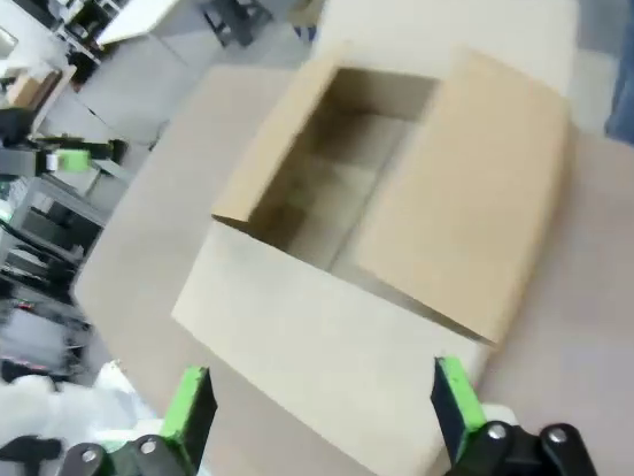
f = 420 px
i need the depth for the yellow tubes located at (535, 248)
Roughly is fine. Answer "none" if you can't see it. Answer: none
